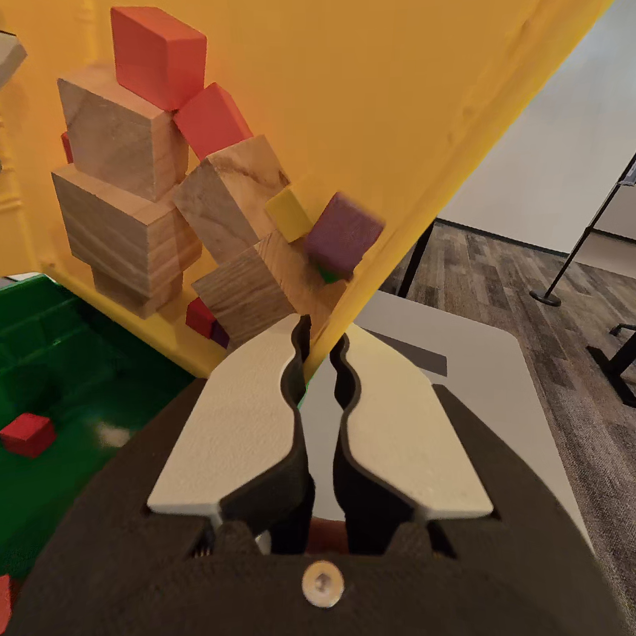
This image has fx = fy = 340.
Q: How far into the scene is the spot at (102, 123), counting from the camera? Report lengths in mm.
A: The depth is 155 millimeters.
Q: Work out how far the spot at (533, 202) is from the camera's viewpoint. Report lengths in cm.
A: Depth: 400.0 centimeters.
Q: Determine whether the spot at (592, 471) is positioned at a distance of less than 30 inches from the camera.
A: Nope.
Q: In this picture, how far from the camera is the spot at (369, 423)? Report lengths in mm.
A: Around 79 millimeters.
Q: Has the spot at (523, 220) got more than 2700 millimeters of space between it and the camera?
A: Yep.
